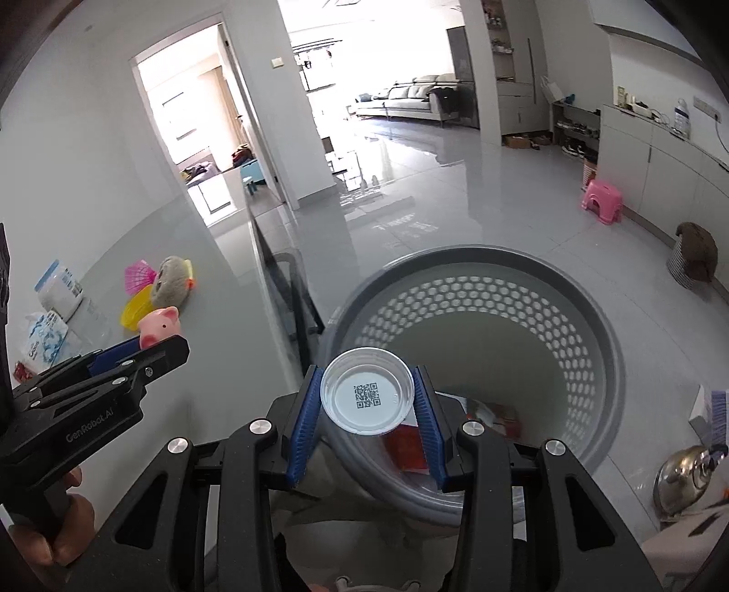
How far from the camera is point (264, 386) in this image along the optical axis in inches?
7.73

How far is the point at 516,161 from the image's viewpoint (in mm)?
2246

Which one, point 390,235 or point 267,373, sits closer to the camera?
point 267,373

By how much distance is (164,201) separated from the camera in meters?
1.69

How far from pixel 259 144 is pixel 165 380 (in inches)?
98.81

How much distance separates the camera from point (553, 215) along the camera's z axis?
1521 millimetres

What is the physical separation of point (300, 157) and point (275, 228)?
0.65 m

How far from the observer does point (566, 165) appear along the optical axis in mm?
2098

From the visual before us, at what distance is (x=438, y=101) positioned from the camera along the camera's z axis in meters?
3.23

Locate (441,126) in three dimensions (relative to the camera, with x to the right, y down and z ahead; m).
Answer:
(1.200, -2.904, 3.610)

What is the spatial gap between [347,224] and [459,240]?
0.79 m

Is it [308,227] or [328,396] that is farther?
[308,227]

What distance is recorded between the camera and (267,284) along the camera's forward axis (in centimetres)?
29.3

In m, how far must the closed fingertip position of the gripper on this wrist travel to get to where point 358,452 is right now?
0.07

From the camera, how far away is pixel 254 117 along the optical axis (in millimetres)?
1772

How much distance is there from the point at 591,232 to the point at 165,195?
3113 mm

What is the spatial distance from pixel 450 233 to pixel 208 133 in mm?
5453

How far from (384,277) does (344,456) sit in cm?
17.6

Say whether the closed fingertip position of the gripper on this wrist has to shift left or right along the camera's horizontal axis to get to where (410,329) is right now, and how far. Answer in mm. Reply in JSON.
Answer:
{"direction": "right", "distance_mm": 54}

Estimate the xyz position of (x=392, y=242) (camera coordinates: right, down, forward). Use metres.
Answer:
(0.157, -0.404, 1.629)

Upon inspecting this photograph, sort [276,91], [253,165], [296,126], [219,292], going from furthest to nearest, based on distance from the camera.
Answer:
[253,165] → [296,126] → [276,91] → [219,292]

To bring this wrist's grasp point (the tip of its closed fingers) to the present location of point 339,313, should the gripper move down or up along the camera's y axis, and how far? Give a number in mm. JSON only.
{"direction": "up", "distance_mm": 35}

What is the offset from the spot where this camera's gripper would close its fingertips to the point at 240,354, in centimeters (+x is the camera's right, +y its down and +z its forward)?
(-10.9, 0.1, 9.4)

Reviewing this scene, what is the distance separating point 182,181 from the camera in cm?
181.2

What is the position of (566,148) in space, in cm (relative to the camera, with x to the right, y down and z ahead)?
(245.0, -198.4, 232.8)

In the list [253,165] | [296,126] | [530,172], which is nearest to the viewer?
[296,126]

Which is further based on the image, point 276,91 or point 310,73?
point 310,73
